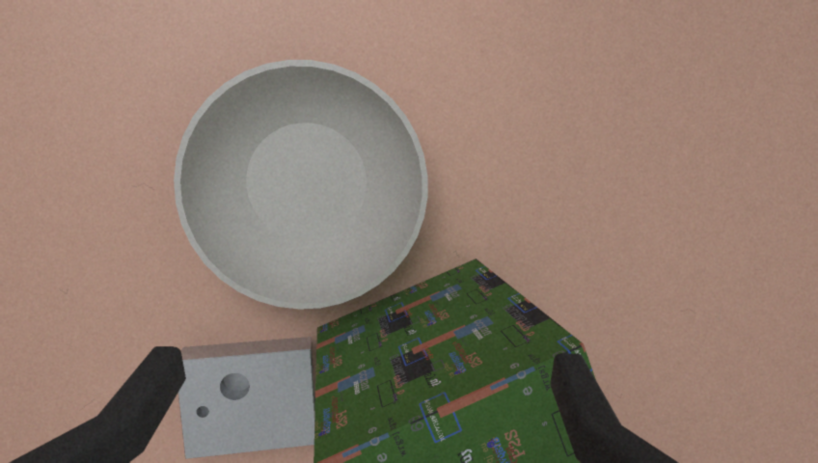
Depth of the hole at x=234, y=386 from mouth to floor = 0.01 meters
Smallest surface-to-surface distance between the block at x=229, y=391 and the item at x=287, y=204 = 0.03 meters
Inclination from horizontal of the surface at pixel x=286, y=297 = 74 deg
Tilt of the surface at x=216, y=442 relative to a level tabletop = 0 deg
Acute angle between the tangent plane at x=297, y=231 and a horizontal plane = 2 deg
